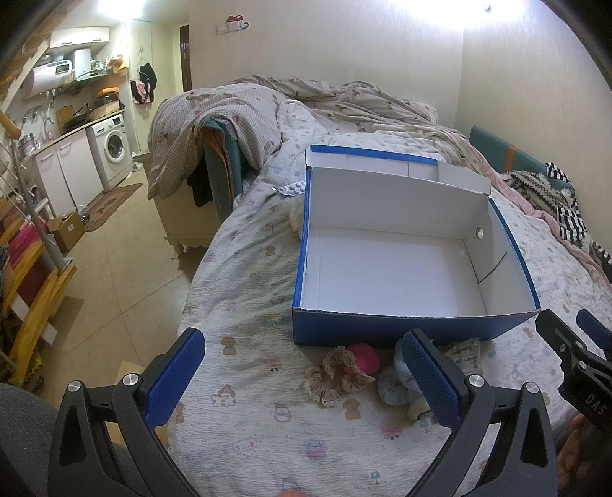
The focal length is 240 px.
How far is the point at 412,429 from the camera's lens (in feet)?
0.674

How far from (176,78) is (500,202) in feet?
14.161

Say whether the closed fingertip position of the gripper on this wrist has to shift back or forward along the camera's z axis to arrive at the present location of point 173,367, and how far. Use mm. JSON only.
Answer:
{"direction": "back", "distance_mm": 55}

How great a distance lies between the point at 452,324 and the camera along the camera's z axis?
0.703 feet

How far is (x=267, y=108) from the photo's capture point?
0.872 metres

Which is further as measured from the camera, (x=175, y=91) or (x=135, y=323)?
(x=175, y=91)

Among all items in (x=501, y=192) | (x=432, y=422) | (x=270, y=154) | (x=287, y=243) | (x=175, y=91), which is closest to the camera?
(x=432, y=422)

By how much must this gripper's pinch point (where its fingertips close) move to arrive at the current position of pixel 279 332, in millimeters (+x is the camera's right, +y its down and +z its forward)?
(-33, 63, 179)

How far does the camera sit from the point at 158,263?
43.22 inches

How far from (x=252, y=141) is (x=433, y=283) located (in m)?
0.558

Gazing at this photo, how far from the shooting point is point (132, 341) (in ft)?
2.523

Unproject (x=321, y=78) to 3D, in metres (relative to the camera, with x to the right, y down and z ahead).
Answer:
(0.127, -1.303, 1.323)

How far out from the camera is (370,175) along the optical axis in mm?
336

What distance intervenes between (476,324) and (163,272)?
124.8 cm

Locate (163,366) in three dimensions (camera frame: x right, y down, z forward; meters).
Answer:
(-0.054, 0.041, 0.073)

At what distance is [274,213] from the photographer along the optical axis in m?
0.521

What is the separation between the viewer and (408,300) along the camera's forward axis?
340mm

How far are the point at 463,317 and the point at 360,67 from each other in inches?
71.84

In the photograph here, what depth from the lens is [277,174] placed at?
2.066 ft

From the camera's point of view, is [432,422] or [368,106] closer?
[432,422]

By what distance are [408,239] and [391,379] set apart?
272 mm

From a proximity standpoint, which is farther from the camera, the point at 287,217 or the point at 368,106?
the point at 368,106

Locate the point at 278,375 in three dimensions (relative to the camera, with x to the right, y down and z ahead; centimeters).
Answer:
(-3.1, 14.2, 26.6)

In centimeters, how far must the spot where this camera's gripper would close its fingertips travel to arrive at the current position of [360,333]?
13.6

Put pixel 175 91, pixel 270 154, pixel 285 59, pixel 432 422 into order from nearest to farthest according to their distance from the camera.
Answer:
pixel 432 422, pixel 270 154, pixel 285 59, pixel 175 91

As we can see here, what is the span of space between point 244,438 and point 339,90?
174.8 cm

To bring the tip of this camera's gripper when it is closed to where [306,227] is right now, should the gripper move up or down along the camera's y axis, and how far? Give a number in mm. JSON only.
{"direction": "up", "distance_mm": 72}
